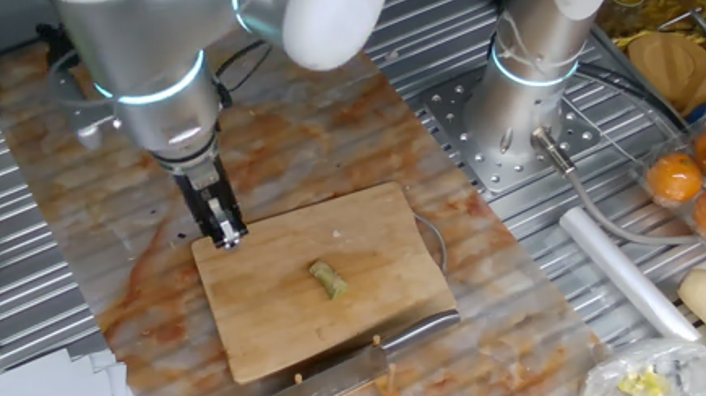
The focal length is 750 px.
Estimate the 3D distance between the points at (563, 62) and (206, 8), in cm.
61.3
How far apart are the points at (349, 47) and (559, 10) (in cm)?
46.2
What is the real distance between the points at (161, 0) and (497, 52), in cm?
63.9
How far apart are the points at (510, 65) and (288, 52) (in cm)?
56.0
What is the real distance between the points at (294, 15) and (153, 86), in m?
0.146
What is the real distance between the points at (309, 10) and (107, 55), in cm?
16.9
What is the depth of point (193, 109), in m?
0.680
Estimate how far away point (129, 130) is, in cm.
69.6
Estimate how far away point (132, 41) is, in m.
0.589
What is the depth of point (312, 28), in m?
0.571
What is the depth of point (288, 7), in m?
0.569
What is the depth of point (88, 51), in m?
0.604
